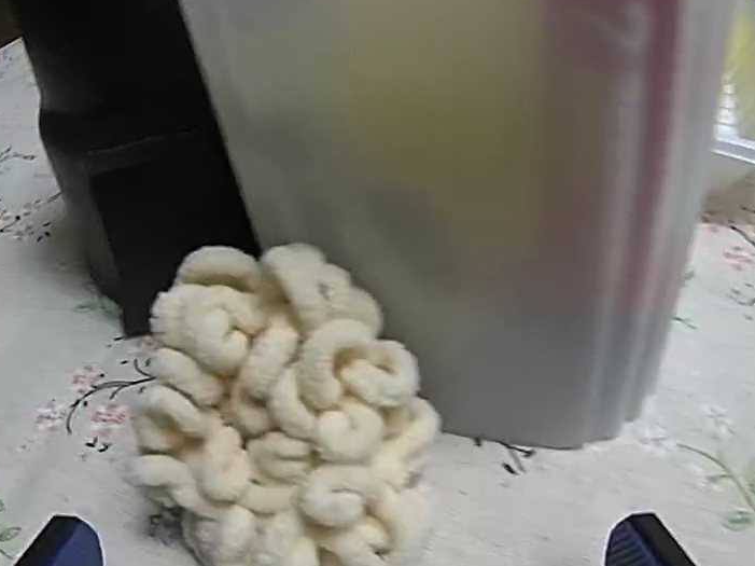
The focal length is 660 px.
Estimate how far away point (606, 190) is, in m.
0.102
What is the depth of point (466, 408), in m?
0.151
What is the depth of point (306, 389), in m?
0.124
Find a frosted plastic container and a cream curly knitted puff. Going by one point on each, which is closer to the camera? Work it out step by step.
Frosted plastic container: pixel (459, 50), depth ≈ 9.4 cm
Cream curly knitted puff: pixel (285, 425), depth ≈ 12.3 cm
Compare the depths: 9.4 < 12.3
Closer: frosted plastic container
